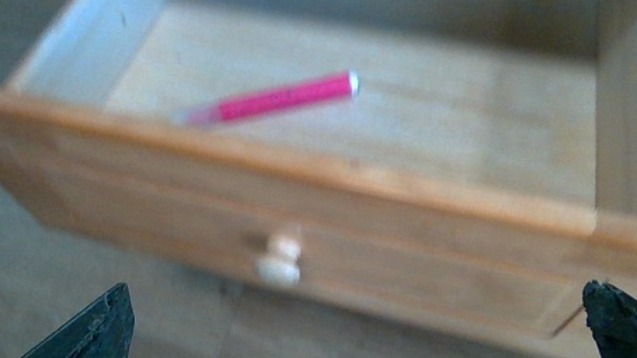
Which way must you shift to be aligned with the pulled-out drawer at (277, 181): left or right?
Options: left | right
left
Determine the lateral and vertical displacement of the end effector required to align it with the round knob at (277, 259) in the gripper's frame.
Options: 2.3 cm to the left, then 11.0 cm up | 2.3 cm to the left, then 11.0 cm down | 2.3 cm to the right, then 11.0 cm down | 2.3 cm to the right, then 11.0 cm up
2.3 cm to the left, then 11.0 cm down
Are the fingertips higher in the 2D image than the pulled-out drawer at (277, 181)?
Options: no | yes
no
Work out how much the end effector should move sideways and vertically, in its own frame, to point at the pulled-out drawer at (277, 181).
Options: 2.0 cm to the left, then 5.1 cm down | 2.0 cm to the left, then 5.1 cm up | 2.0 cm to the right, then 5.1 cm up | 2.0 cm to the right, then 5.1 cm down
2.0 cm to the left, then 5.1 cm down
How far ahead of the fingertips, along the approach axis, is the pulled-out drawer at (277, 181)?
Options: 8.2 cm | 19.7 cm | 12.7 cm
12.7 cm
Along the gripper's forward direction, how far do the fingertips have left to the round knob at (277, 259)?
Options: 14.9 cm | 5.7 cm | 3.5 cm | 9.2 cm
14.9 cm
